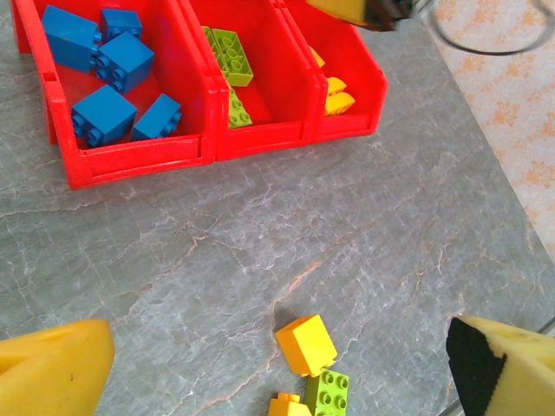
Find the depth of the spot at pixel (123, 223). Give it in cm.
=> 28.0 cm.
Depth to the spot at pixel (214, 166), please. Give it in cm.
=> 34.5 cm.
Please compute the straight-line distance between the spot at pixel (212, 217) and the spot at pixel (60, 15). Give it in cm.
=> 21.3 cm.
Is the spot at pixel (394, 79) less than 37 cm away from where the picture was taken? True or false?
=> False.
